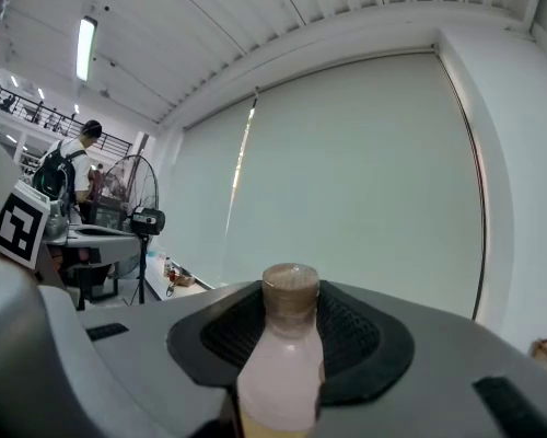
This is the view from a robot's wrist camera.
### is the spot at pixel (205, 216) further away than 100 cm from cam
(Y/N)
Y

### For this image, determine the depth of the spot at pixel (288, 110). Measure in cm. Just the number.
128.2

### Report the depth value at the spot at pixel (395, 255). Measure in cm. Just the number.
72.7

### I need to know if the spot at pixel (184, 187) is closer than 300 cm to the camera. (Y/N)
Y

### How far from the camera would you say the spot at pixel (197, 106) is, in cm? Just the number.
209.4

